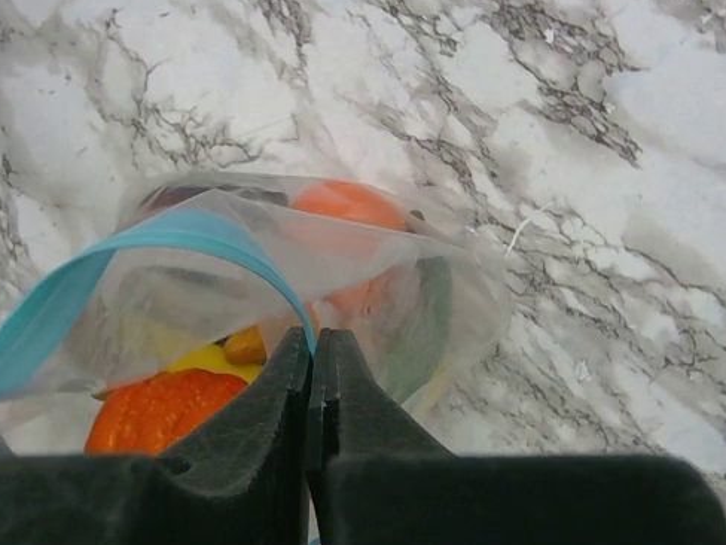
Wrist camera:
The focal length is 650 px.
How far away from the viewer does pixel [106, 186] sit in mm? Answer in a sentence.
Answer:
By my estimate, pixel [106, 186] is 388 millimetres from the camera.
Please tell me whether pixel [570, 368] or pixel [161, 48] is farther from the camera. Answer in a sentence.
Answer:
Of the two, pixel [570, 368] and pixel [161, 48], the farther is pixel [161, 48].
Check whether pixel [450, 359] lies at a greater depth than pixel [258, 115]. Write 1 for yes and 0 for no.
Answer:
0
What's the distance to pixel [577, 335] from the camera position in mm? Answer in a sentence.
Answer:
The picture puts pixel [577, 335] at a depth of 338 millimetres.
